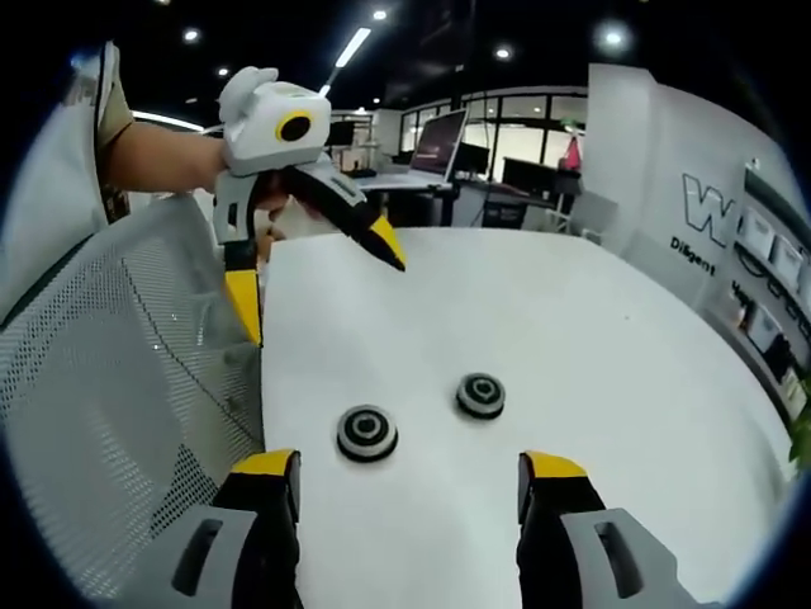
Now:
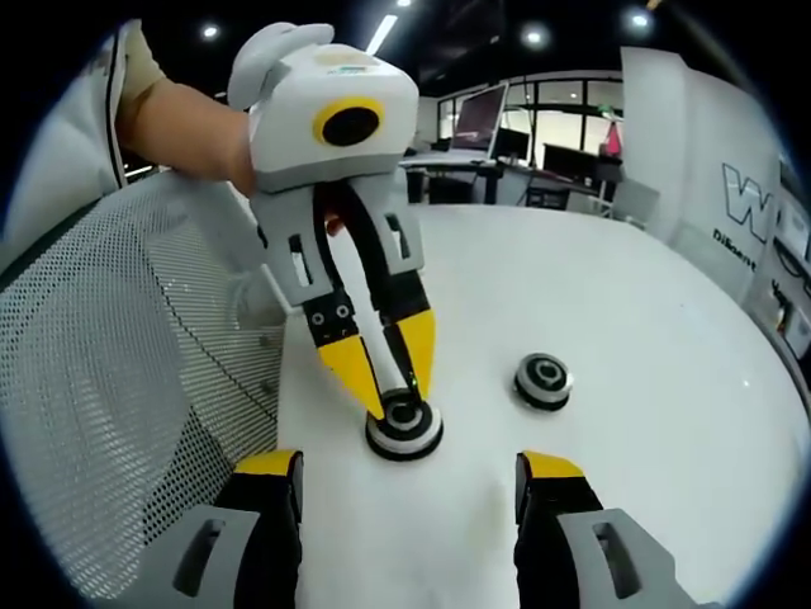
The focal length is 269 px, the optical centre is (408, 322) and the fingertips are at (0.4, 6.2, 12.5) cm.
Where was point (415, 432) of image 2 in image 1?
[375, 438]
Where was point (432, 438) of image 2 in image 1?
[390, 443]
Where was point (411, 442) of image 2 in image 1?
[373, 446]
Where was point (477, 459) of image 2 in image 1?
[427, 462]
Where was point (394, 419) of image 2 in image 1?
[359, 428]
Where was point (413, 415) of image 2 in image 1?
[373, 425]
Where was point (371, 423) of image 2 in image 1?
[341, 430]
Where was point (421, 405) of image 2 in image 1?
[379, 416]
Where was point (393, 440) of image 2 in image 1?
[359, 446]
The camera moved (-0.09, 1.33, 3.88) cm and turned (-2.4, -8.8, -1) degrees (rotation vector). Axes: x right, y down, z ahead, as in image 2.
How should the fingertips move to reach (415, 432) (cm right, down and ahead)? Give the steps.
In image 1: (375, 438)
Lens distortion: small
Without the rotation = (375, 438) rotated by (2.4, 8.8, 1) degrees = (415, 424)
Disparity in y = 424 − 432 = -8 px, too small to triangulate
Depth ≈ 13.5 cm
Right of the camera ≈ 0.3 cm
Down from the camera ≈ 5.8 cm
Offset = (right, down, depth) − fingertips = (0.3, 5.8, 13.5) − (0.4, 6.2, 12.5) = (-0.1, -0.4, 1.0) cm
Between the fingers? maybe
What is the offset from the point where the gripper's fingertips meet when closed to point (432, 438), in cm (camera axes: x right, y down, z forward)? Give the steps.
In image 1: (390, 443)
Lens distortion: small
Without the rotation = (390, 443) rotated by (2.4, 8.8, 1) degrees = (429, 430)
Disparity in y = 430 − 438 = -8 px, too small to triangulate
Depth ≈ 13.6 cm
Right of the camera ≈ 1.3 cm
Down from the camera ≈ 6.3 cm
Offset = (right, down, depth) − fingertips = (1.3, 6.3, 13.6) − (0.4, 6.2, 12.5) = (0.9, 0.1, 1.1) cm
Between the fingers? maybe
